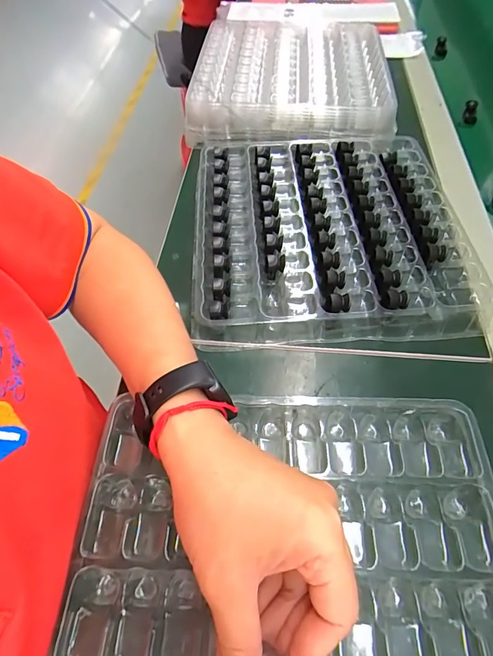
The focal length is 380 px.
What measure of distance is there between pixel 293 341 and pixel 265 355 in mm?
27

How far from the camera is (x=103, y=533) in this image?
0.782 ft

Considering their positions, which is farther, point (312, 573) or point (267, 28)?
point (267, 28)

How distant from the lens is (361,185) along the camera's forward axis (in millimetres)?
390

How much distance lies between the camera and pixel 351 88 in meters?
0.456

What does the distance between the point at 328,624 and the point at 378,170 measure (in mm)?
397

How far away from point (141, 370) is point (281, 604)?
0.145 metres

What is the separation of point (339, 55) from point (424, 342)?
1.505 ft

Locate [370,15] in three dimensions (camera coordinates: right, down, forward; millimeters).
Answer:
(225, -568, 654)

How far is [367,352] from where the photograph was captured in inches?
12.45

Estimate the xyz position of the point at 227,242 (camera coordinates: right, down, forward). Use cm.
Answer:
(-1.7, -8.2, 35.5)

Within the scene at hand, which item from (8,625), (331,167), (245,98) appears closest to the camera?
(8,625)

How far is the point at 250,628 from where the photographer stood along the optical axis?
0.173 meters

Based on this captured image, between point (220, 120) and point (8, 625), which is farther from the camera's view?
point (220, 120)

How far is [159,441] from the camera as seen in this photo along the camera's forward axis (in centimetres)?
20.0

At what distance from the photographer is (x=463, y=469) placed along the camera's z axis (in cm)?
25.2

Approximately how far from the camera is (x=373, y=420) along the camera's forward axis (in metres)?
0.281

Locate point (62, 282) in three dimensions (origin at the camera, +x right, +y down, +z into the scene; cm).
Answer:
(-12.4, -3.1, 25.8)

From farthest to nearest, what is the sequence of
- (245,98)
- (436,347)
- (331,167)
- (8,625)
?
(245,98), (331,167), (436,347), (8,625)

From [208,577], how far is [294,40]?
2.239 ft

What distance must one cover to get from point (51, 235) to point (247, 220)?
18.3cm

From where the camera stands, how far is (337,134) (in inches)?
17.71

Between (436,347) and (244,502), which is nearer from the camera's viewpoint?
(244,502)
